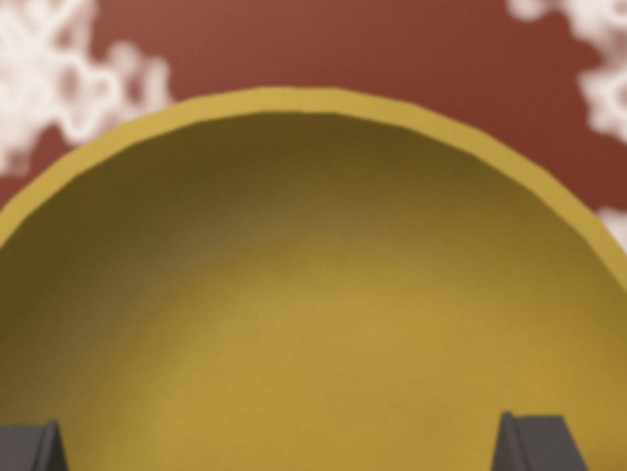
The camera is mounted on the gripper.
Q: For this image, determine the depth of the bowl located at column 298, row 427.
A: about 15.0 cm
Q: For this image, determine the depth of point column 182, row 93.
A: about 14.8 cm
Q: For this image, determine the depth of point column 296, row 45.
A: about 14.6 cm
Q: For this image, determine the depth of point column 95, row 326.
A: about 14.5 cm
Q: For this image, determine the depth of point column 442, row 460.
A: about 14.9 cm
